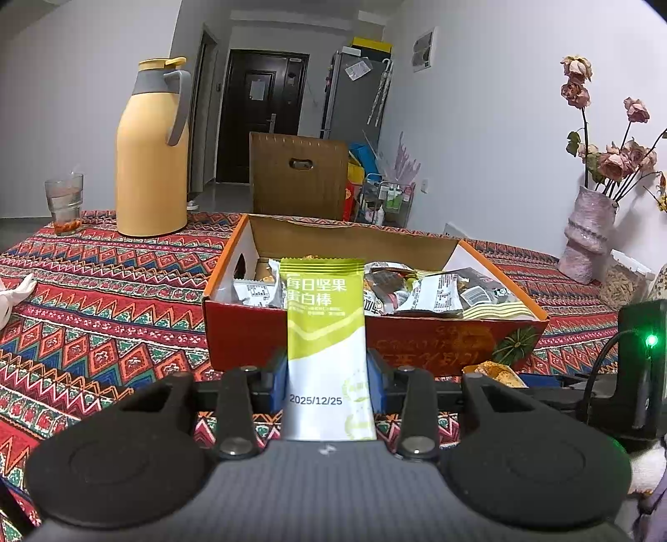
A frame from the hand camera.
**How far back from the lens is the green protein bar at [324, 334] (cm)? No need to be exact.**
15 centimetres.

